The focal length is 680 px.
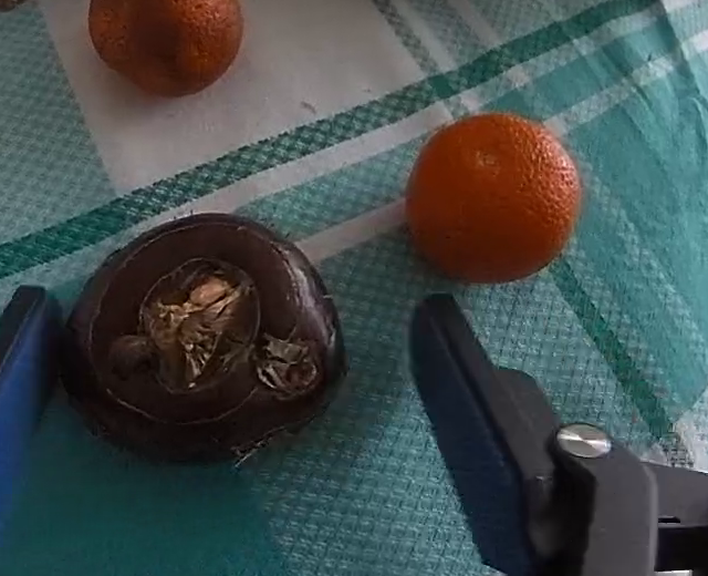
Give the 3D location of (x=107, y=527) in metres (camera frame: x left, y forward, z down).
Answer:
(0.040, 0.109, 0.043)

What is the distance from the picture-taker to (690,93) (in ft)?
0.594

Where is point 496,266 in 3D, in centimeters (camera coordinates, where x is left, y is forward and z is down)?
(-2.7, 12.9, -0.3)

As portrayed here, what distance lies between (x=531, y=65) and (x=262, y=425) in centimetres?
11.6

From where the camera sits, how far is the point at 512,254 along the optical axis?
12.7cm

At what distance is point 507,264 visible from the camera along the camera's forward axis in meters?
0.129

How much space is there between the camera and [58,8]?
0.451 ft

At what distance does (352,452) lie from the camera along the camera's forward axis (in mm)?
124

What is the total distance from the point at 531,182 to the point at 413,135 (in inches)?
1.43

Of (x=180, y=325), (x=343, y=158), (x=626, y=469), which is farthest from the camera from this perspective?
(x=343, y=158)

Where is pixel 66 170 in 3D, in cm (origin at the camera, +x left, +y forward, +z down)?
(5.7, 12.7, -2.2)

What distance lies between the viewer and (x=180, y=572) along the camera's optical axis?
11.0cm

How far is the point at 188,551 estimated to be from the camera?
0.111m

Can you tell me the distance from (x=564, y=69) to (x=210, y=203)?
0.333 feet

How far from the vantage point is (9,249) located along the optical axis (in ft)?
0.391

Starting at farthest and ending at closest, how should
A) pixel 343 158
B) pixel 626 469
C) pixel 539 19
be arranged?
pixel 539 19
pixel 343 158
pixel 626 469

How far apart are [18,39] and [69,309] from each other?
2.57 inches

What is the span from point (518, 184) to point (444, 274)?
0.027 metres

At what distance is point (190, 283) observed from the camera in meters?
0.104

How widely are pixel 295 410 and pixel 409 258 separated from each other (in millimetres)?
45

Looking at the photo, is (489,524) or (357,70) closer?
(489,524)

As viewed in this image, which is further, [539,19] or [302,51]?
[539,19]
